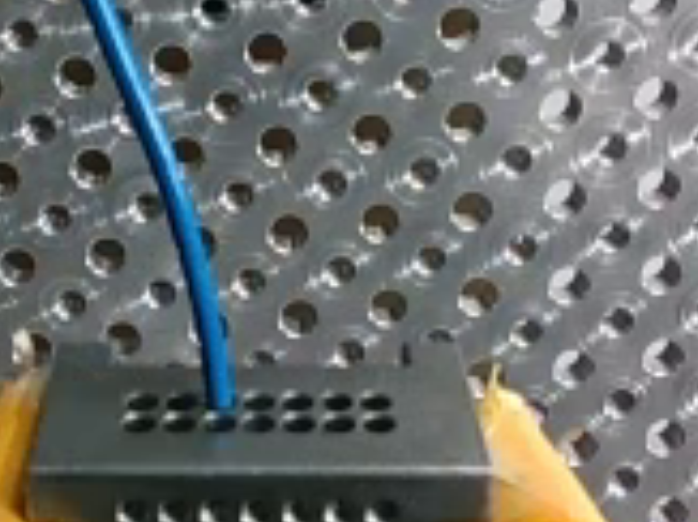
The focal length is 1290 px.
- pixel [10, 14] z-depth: 10.1 inches
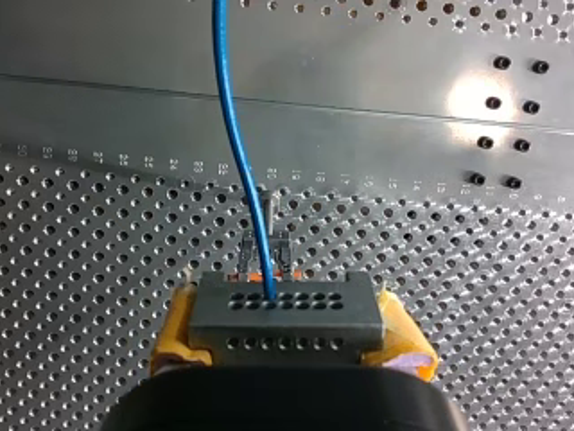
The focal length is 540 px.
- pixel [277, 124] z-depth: 16.9 inches
